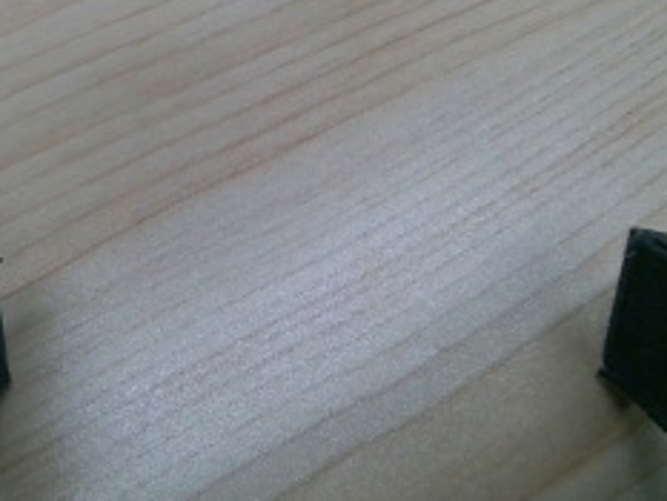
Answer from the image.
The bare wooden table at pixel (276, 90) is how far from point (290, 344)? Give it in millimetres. 49 mm
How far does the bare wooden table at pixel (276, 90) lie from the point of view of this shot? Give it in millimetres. 117 mm
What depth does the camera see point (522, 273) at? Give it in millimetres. 108 mm
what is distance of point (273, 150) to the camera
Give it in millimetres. 112 mm
